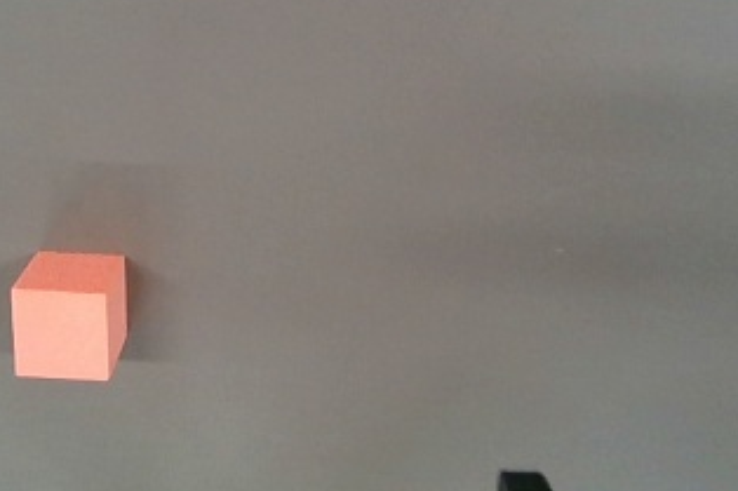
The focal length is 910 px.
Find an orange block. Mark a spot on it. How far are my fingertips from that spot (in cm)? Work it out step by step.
Where the fingertips would meet: at (237, 487), depth ≈ 16.4 cm
Orange block: at (71, 318), depth ≈ 57.1 cm
Forward = object depth − fingertip depth = 57.1 − 16.4 = 40.7 cm
Right of the fingertips ≈ -13.1 cm
Down from the fingertips ≈ 4.2 cm
Total distance = √(forward² + right² + down²) = √(40.7² + (-13.1)² + 4.2²) = 43.0 cm
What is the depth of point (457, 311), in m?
0.629
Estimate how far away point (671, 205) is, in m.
0.604
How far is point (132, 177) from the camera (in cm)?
60.1
